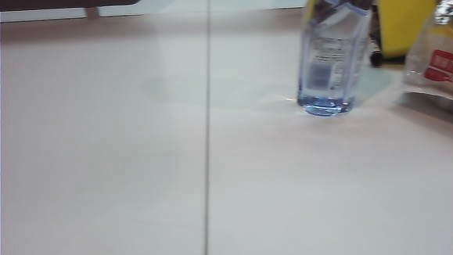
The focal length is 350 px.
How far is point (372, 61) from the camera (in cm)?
46.9
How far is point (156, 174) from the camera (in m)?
0.304
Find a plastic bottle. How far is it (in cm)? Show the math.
Location: (339, 1)
Edges: (302, 42), (365, 46)
Size in the image = √((365 - 302)² + (46 - 42)²) = 63 px
Physical size ≈ 5.9 cm
Distance from the camera = focal length · physical size / size in the image = 350 · 5.9 / 63 = 32.8 cm
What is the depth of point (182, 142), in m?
0.337
